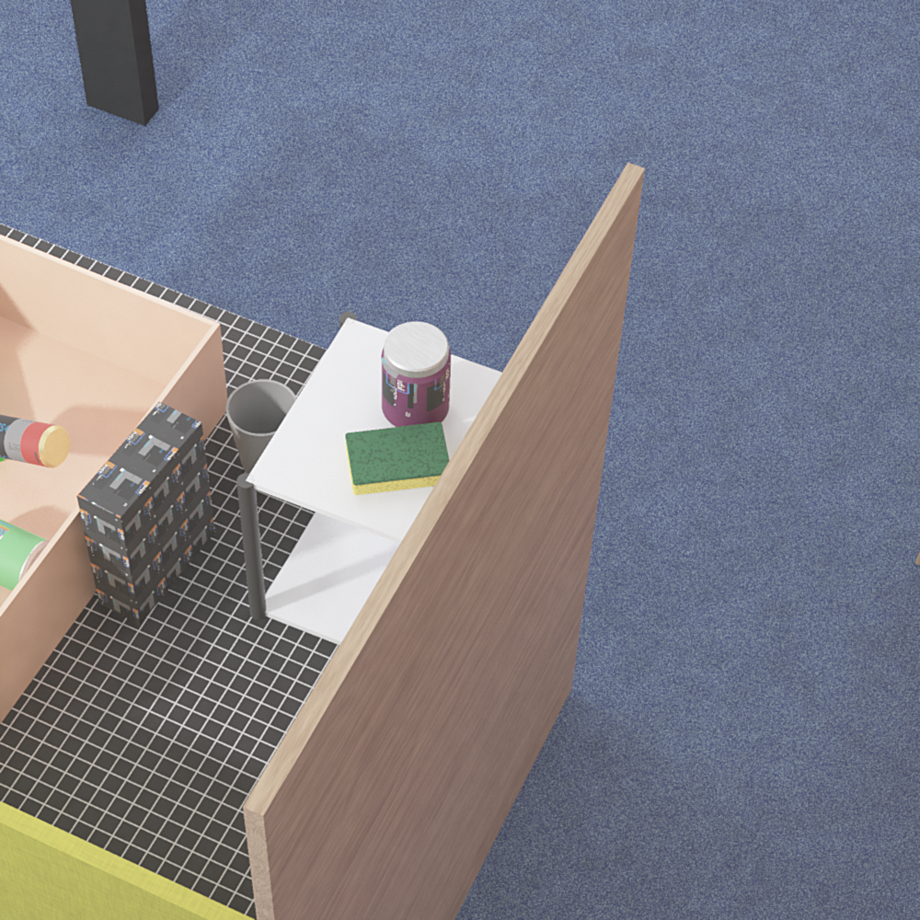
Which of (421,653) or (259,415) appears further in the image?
(259,415)

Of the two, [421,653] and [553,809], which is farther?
[553,809]

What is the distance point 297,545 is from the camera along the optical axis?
253.7cm

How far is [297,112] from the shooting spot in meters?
3.890

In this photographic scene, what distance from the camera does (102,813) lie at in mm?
2318

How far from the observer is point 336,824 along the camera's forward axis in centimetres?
202.0

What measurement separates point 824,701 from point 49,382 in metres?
1.288

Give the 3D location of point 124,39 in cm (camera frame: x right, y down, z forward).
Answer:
(-60.9, -76.4, 368.9)

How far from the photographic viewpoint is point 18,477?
8.515 feet

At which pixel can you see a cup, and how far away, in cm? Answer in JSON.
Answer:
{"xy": [257, 417], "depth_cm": 260.4}

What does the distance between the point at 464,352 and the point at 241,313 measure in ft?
1.316

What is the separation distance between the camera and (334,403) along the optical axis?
2336mm

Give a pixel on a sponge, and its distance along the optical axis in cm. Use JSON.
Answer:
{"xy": [396, 457], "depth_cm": 226.0}

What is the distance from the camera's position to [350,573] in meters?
2.514

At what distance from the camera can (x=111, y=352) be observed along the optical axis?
269.4 cm

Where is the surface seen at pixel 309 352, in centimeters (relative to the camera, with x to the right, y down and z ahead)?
(-20.2, -14.4, 273.6)

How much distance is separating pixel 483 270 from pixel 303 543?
123.0cm

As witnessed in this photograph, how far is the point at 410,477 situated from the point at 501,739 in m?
0.607
